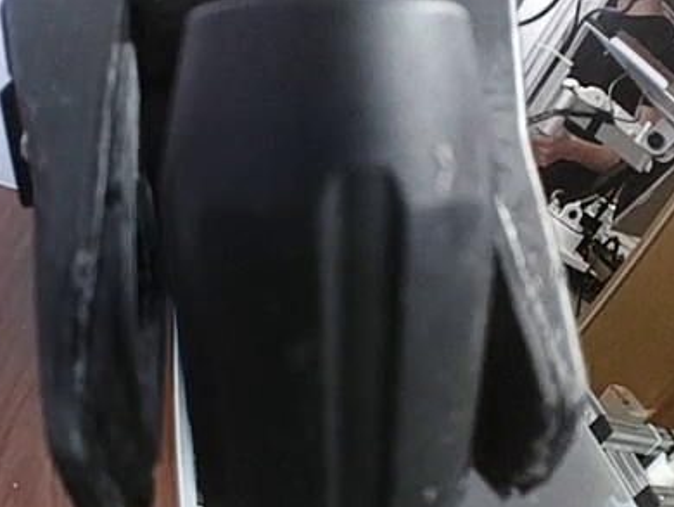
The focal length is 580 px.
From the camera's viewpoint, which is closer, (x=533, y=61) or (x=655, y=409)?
(x=533, y=61)

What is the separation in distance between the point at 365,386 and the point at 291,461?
10 mm

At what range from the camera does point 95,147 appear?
0.062 metres

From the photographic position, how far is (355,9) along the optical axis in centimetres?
4.2

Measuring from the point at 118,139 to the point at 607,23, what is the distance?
0.653 metres

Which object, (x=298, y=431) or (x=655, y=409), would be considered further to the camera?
(x=655, y=409)

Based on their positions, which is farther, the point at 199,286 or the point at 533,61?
the point at 533,61

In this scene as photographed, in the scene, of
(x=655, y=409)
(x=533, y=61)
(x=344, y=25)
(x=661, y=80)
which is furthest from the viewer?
(x=655, y=409)

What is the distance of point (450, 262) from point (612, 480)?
0.642 m

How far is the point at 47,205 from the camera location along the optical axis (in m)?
0.060

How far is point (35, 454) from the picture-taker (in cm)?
28.1

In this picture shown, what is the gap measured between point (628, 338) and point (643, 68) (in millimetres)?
2273

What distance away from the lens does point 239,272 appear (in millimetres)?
47

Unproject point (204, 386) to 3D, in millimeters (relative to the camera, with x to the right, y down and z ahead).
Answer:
(-12, 12, 51)

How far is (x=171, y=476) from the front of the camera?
12.55 inches

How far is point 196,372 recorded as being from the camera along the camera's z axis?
51 mm

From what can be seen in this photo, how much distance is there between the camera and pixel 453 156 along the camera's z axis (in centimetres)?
4.5

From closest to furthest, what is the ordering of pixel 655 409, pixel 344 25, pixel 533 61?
1. pixel 344 25
2. pixel 533 61
3. pixel 655 409

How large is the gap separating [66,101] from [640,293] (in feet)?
9.279

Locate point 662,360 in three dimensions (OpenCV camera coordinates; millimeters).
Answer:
(1472, 447, 2313)

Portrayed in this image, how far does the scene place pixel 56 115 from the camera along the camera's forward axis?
0.065 meters

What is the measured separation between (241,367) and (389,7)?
0.105 ft

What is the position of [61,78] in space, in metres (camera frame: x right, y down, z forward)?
(-0.035, -0.023, 0.067)
